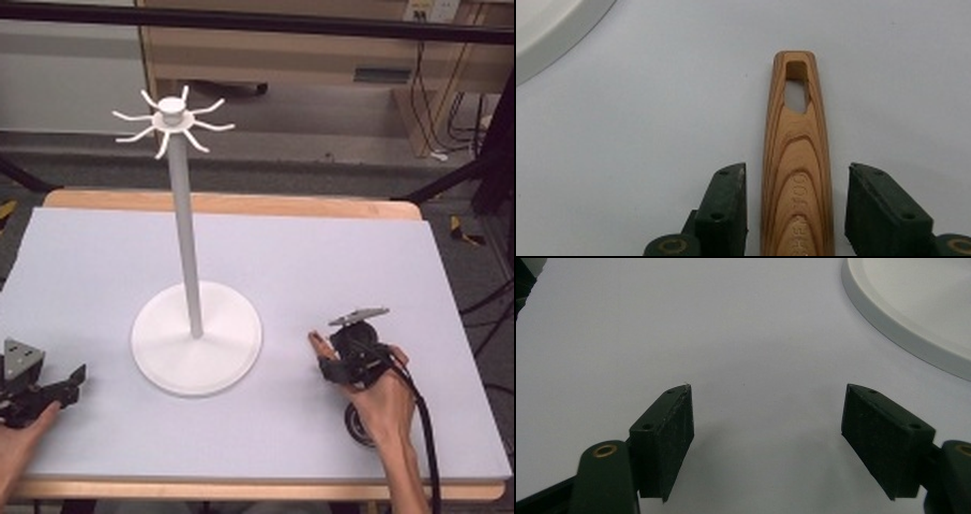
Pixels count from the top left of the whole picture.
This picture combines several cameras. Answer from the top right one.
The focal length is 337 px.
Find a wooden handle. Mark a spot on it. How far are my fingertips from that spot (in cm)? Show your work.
Where the fingertips would meet: pixel (796, 188), depth: about 11.2 cm
Wooden handle: pixel (795, 209), depth: about 10.6 cm
Forward = object depth - fingertip depth = 10.6 - 11.2 = -0.6 cm
Right of the fingertips: about -0.1 cm
Down from the fingertips: about 0.6 cm
Distance = sqrt(forward^2 + right^2 + down^2) = sqrt((-0.6)^2 + (-0.1)^2 + 0.6^2) = 0.9 cm
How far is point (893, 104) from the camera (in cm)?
13.3
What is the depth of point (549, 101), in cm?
13.5
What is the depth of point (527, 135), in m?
0.131
